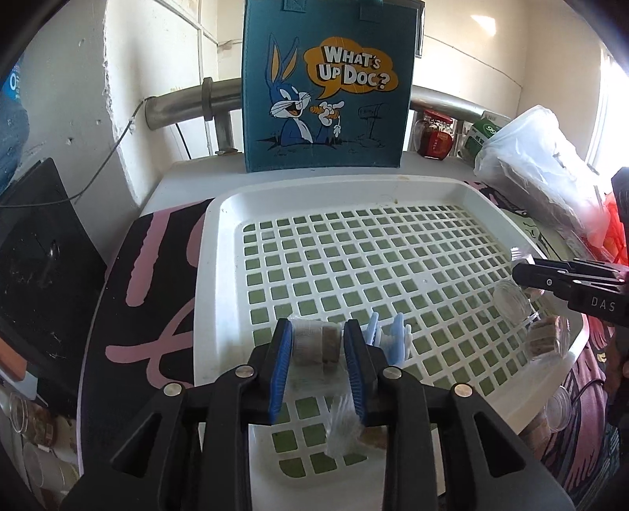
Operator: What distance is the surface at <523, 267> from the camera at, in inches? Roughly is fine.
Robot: Close to 6 in.
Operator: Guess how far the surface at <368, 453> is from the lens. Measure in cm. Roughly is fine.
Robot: 9 cm from the camera.
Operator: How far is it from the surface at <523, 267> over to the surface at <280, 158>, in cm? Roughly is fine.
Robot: Estimated: 32 cm.
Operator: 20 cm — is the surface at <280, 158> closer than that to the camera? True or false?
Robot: False
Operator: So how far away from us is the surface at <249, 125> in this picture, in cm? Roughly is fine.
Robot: Depth: 28 cm.
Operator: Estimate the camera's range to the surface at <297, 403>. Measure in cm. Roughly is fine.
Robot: Somewhere near 11 cm.
